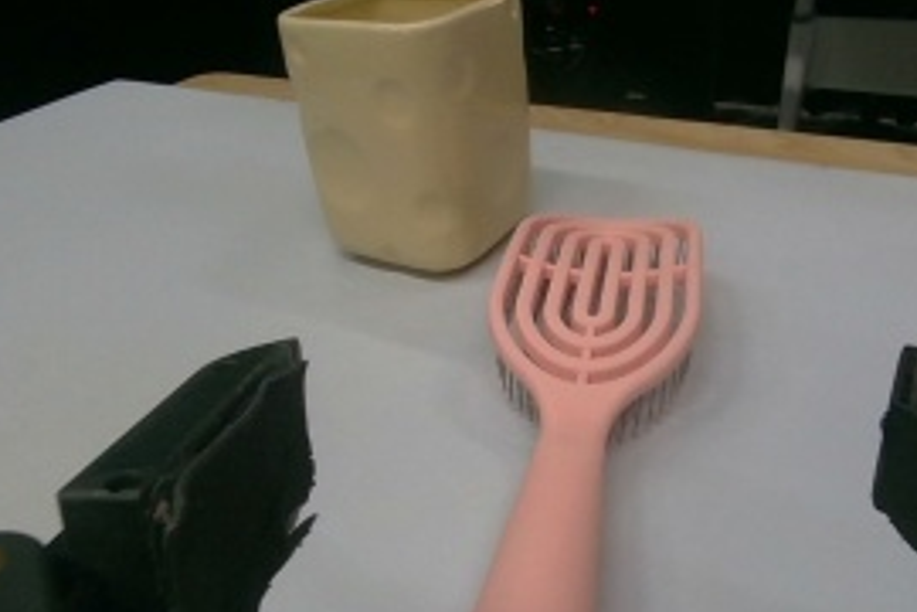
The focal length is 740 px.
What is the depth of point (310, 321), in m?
0.317
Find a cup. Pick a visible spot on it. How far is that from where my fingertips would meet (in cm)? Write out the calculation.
Where the fingertips would meet: at (576, 389), depth ≈ 11.2 cm
Cup: at (405, 45), depth ≈ 27.3 cm
Ahead = object depth - fingertip depth = 27.3 - 11.2 = 16.1 cm
Right of the fingertips ≈ -5.0 cm
Down from the fingertips ≈ -11.8 cm
Straight-line distance = √(ahead² + right² + down²) = √(16.1² + (-5.0)² + (-11.8)²) = 20.6 cm
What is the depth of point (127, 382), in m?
0.290
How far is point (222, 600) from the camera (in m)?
0.074
